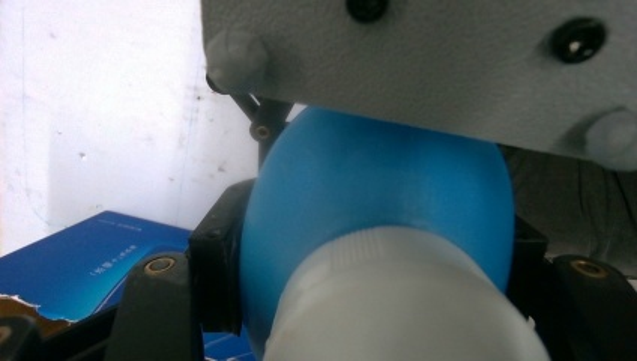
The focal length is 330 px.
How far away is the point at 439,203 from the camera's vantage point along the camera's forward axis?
67mm

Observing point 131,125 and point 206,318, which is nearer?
point 206,318

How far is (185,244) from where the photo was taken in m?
0.339

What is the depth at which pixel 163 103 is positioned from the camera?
33.6 cm

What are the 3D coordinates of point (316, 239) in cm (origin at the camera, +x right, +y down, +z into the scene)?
(-0.1, 1.2, 6.8)

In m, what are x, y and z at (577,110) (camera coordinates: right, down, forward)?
(0.049, -0.013, 0.061)

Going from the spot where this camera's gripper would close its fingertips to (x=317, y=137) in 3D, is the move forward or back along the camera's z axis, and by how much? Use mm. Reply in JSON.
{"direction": "back", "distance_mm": 41}

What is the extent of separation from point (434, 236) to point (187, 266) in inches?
2.08

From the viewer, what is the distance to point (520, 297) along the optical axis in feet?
0.257

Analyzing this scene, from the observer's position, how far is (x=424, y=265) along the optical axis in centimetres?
5.2

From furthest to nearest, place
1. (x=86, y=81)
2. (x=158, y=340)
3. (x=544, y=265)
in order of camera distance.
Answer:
1. (x=86, y=81)
2. (x=544, y=265)
3. (x=158, y=340)

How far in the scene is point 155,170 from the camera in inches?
14.00

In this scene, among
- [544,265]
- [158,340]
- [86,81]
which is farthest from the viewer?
[86,81]

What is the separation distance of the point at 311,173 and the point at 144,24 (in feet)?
1.098

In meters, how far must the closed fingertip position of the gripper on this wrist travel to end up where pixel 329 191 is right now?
0.046

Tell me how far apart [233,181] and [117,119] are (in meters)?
0.137

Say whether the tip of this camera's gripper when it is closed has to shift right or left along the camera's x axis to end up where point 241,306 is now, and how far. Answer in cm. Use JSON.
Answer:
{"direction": "left", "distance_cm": 2.9}

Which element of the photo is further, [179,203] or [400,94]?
[179,203]

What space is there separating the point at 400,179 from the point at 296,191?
0.022 meters

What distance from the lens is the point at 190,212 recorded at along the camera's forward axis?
0.366 metres

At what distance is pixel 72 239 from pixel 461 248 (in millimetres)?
349

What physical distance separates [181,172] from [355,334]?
349mm

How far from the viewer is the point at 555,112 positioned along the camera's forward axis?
0.204 ft

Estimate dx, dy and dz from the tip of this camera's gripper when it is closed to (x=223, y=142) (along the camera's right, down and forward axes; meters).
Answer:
(-0.110, -0.048, 0.230)

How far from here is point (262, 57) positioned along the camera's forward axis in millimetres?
61

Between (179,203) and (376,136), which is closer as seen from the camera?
(376,136)

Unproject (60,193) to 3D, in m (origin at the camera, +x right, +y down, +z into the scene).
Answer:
(-0.294, 0.014, 0.369)
